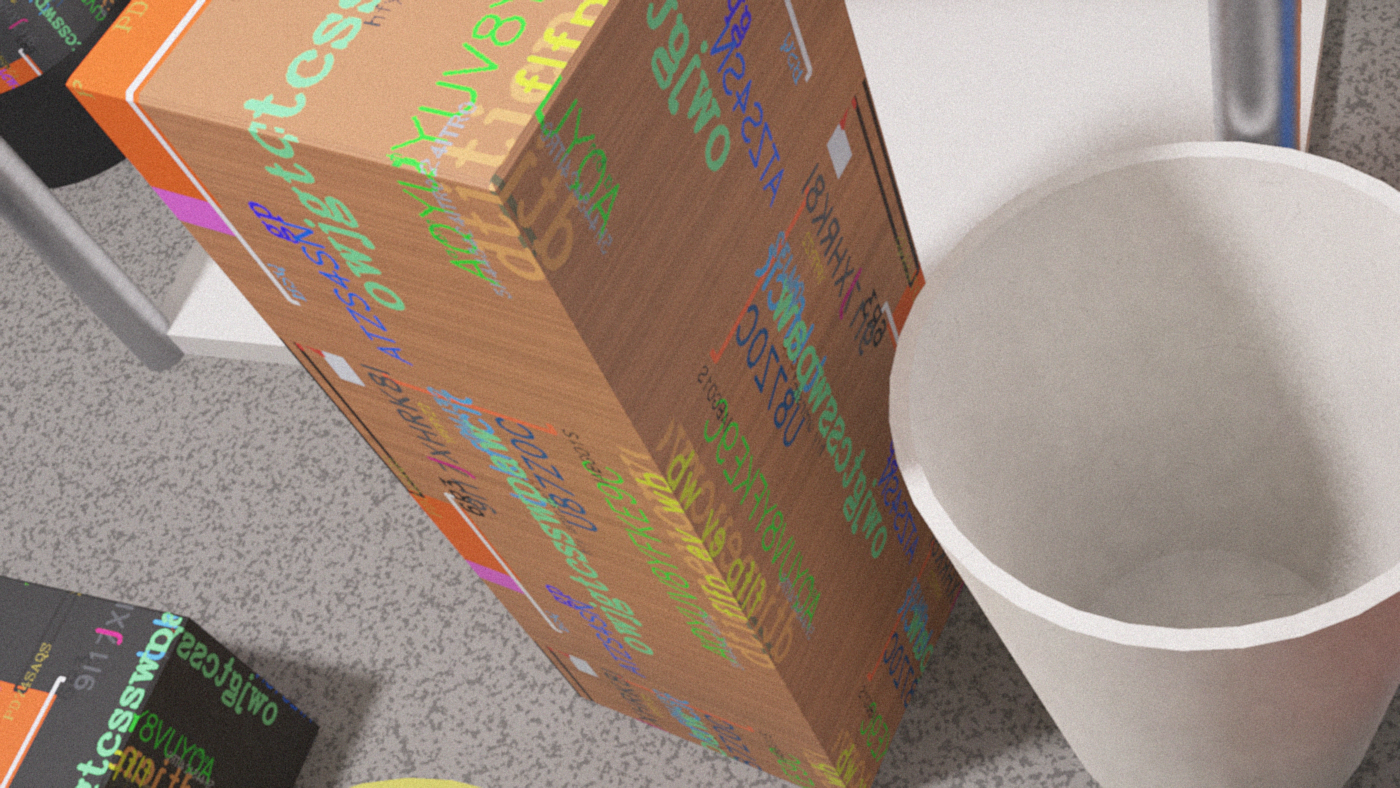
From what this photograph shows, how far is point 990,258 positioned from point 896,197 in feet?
0.06

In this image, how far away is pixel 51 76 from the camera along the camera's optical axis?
487mm

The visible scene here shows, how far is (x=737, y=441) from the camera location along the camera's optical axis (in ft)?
0.82

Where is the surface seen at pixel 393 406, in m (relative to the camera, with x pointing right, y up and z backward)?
(-0.047, -0.002, -0.262)

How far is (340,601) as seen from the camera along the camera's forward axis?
0.41m

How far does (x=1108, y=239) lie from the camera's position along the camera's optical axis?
28.0 centimetres

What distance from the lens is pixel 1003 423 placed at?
0.29 m

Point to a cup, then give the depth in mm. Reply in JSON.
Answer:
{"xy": [1175, 456], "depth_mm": 324}

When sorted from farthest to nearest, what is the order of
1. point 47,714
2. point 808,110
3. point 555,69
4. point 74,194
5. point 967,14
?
1. point 74,194
2. point 967,14
3. point 47,714
4. point 808,110
5. point 555,69

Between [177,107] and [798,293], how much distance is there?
9.4cm

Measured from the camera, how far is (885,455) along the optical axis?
30.3 centimetres

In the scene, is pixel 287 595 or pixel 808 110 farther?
pixel 287 595

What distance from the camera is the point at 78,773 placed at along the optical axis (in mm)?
326

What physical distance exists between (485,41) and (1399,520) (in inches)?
7.15

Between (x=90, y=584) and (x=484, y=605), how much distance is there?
11.1 centimetres

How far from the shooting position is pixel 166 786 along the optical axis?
34.0cm

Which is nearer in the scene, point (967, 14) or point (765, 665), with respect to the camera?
point (765, 665)

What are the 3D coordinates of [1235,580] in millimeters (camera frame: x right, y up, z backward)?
(108, -37, -341)
